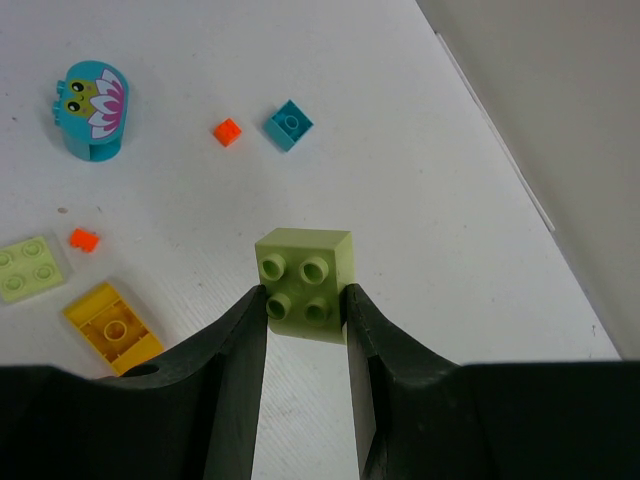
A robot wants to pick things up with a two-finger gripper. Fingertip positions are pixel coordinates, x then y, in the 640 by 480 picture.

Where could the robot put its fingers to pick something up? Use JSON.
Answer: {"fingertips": [[210, 117], [242, 151]]}

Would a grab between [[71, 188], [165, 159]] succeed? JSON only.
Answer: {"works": false, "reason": "slips"}

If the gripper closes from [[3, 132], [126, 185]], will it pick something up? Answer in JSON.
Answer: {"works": false, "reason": "slips"}

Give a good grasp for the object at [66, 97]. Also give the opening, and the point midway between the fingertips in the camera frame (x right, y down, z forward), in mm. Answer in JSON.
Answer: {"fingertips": [[39, 107], [141, 128]], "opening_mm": 65, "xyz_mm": [-167, -90, 285]}

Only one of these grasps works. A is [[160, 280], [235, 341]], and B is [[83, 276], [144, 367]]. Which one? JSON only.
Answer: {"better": "B", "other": "misses"}

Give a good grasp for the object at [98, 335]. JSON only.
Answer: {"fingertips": [[72, 355], [145, 300]]}

